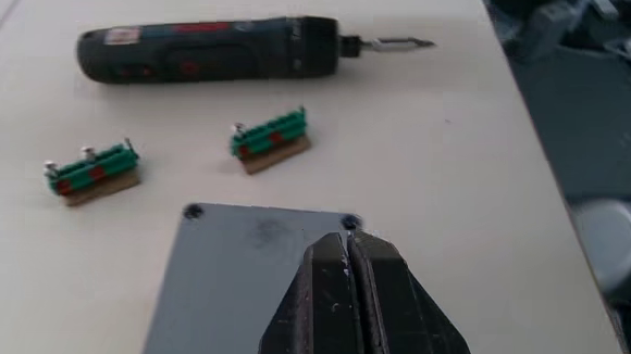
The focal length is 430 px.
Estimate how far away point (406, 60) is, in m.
0.309
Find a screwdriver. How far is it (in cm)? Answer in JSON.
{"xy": [280, 47], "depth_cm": 26.9}
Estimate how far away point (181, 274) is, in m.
0.156
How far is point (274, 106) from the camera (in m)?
0.282
